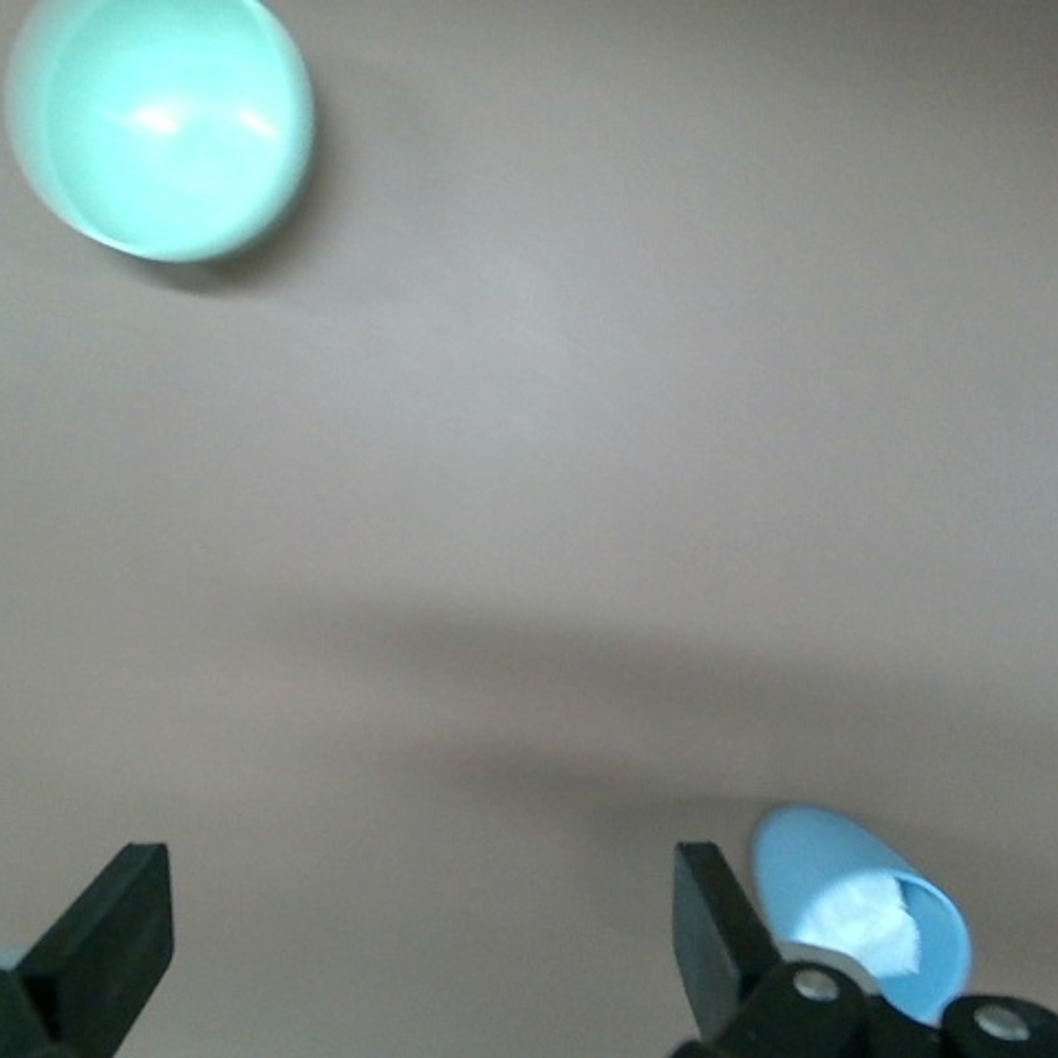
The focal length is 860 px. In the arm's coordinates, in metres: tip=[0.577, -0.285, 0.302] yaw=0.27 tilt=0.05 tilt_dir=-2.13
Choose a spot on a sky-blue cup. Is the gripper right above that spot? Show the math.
Sky-blue cup: pixel (812, 849)
Where the gripper would land: (482, 581)
Gap right in the picture ≈ 0.162 m
Gap up in the picture ≈ -0.127 m
Picture right, in the arm's axes = (cos(yaw), sin(yaw)) = (cos(0.27), sin(0.27)) = (0.964, 0.267)
Picture up, in the arm's axes = (-sin(yaw), cos(yaw)) = (-0.267, 0.964)
Move = gap right × picture right + gap up × picture up = 0.162 × (0.964, 0.267) + (-0.127) × (-0.267, 0.964) = (0.190, -0.079) m
Goal = tip + move = (0.577, -0.285) + (0.190, -0.079) = (0.767, -0.364) m
Length of the move = √(0.190² + (-0.079)²) = 0.206 m
Lined up (within 0.02 m)? 0.206 ≥ 0.02, so no
